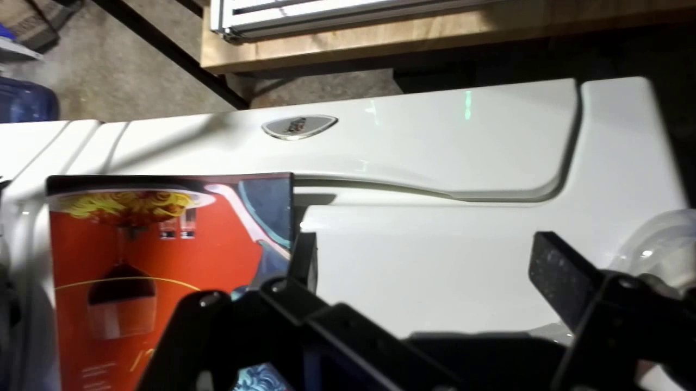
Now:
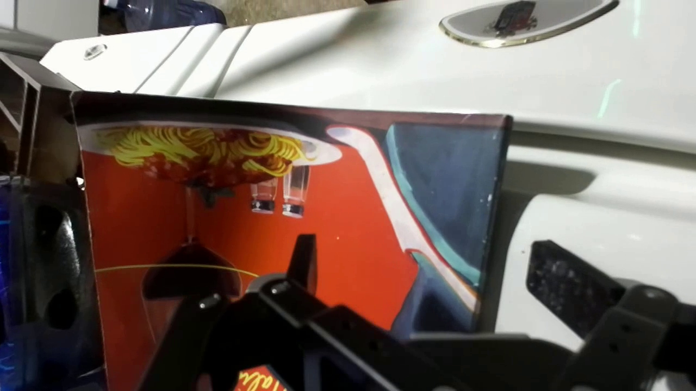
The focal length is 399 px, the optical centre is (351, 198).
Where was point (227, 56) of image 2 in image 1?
[111, 144]
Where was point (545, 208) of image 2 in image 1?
[313, 210]
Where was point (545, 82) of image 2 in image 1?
[312, 156]
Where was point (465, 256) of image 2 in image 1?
[282, 236]
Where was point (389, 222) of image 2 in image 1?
[245, 229]
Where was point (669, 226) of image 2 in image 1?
[355, 209]
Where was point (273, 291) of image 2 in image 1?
on the gripper
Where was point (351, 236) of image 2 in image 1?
[225, 241]
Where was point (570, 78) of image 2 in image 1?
[321, 154]
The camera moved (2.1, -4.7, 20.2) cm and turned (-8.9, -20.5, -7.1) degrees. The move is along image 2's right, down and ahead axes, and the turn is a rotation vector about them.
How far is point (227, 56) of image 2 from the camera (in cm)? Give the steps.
Same point in image 1: (111, 144)
Lens distortion: small
Without the rotation = (111, 144) rotated by (8.9, 20.5, 7.1) degrees = (283, 71)
Shift in x = 283 - 227 = 56 px
Pixels from centre = 283 - 351 = -68 px
Depth = (focal length · move right - pixels from centre · move ahead) / shift = (399 · 2.1 - (-68) · 20.2) / 56 = (837.9 - (-1373.6)) / 56 = 2211.5 / 56 = 39.5 cm
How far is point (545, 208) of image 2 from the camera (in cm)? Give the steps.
Same point in image 1: (313, 210)
Lens distortion: small
Without the rotation = (313, 210) rotated by (8.9, 20.5, 7.1) degrees = (461, 151)
Shift in x = 461 - 545 = -84 px
Pixels from centre = 461 - 351 = 110 px
Depth = (focal length · move right - pixels from centre · move ahead) / shift = (399 · 2.1 - 110 · 20.2) / (-84) = (837.9 - 2222) / (-84) = -1384.1 / (-84) = 16.5 cm
